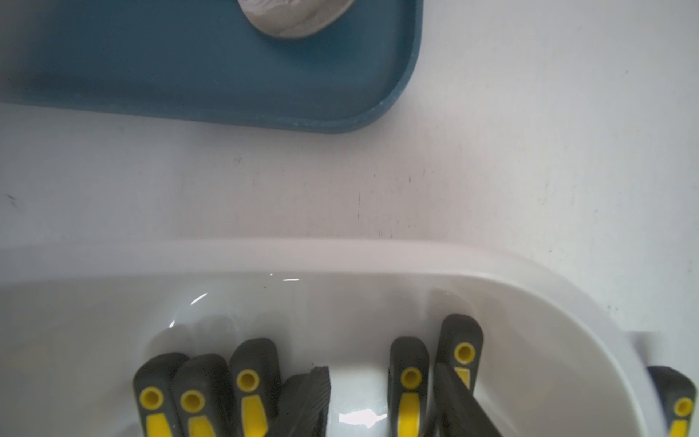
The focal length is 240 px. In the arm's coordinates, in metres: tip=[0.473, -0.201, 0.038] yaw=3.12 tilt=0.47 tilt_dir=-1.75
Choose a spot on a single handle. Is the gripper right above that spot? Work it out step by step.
Single handle: at (409, 378)
Where the gripper would land: (361, 347)
Gap right in the image ≈ 0.017 m
Gap up in the image ≈ -0.003 m
Image right, in the arm's axes = (cos(yaw), sin(yaw)) = (cos(3.12), sin(3.12)) = (-1.000, 0.022)
Image up, in the arm's axes = (-sin(yaw), cos(yaw)) = (-0.022, -1.000)
Move = gap right × image right + gap up × image up = 0.017 × (-1.000, 0.022) + (-0.003) × (-0.022, -1.000) = (-0.017, 0.003) m
New position = tip + move = (0.473, -0.201) + (-0.017, 0.003) = (0.456, -0.198) m
Distance to move = √((-0.017)² + 0.003²) = 0.017 m
Lined up (within 0.02 m)? 0.017 < 0.02, so yes
